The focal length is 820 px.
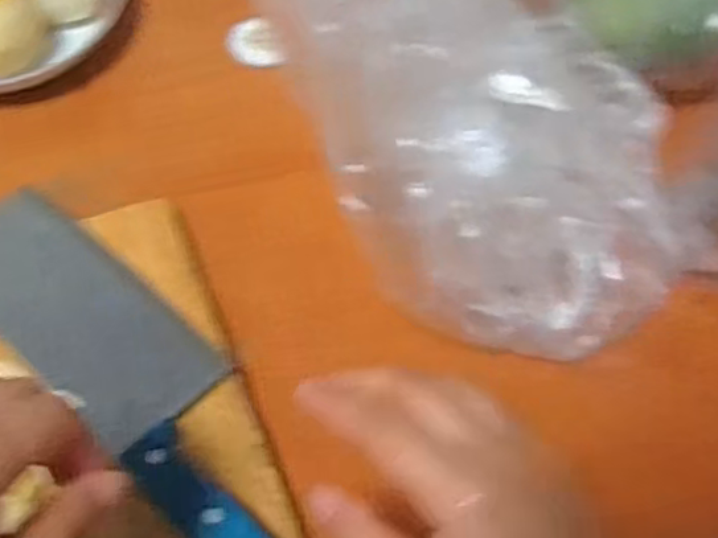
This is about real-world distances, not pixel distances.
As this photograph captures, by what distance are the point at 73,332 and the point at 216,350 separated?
7.8 cm

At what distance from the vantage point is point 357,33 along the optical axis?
383mm

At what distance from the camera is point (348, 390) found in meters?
0.304

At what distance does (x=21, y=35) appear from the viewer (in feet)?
1.661

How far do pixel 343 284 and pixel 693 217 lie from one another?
0.184 metres

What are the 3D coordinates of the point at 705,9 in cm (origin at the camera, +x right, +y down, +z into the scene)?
(17.3, -13.2, 49.6)

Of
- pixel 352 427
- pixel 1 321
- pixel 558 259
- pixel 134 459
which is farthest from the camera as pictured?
pixel 558 259

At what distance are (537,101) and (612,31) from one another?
0.330 ft

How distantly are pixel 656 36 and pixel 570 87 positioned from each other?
73 millimetres

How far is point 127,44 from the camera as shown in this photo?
55.5cm

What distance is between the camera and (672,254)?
48.2 centimetres

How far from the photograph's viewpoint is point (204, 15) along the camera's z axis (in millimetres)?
574

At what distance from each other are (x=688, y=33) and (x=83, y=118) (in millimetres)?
347

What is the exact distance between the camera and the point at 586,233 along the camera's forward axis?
46.6 centimetres

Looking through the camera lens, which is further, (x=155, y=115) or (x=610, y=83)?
(x=155, y=115)

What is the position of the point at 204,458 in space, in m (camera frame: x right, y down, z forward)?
(-0.076, 0.092, 0.388)

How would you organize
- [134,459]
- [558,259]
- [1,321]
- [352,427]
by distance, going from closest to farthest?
1. [352,427]
2. [134,459]
3. [1,321]
4. [558,259]

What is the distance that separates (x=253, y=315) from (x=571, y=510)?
0.224 m

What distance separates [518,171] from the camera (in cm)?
45.3

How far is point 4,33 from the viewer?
496 mm

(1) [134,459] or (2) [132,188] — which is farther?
(2) [132,188]

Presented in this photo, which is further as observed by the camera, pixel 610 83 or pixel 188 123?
pixel 188 123

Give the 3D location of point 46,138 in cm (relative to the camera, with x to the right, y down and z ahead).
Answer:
(-19.9, -8.3, 50.3)
